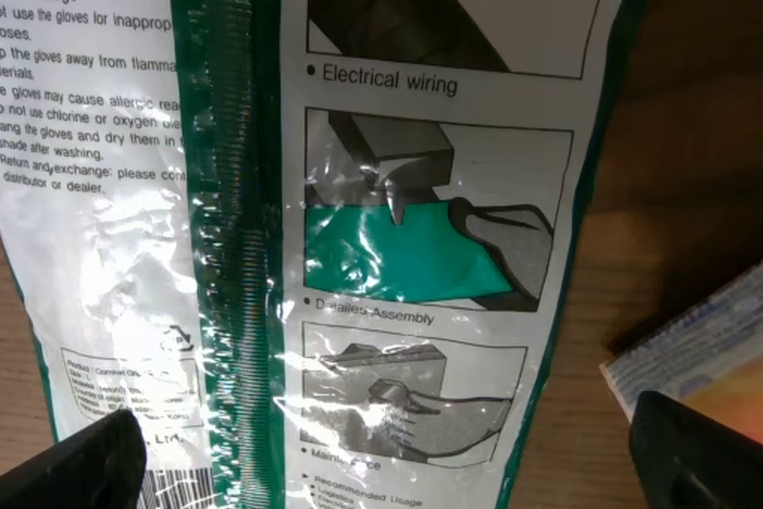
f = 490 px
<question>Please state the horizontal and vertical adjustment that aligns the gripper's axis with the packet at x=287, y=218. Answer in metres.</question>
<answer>It's 0.018 m left and 0.039 m up.</answer>
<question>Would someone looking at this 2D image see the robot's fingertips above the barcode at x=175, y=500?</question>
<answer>Yes.</answer>
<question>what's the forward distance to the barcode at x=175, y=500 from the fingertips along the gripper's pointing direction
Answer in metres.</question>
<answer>0.027 m.</answer>
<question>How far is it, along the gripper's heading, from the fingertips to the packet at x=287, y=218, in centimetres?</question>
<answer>Approx. 2.2 cm.</answer>
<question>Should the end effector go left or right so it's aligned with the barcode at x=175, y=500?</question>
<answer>It's left for the barcode at x=175, y=500.</answer>
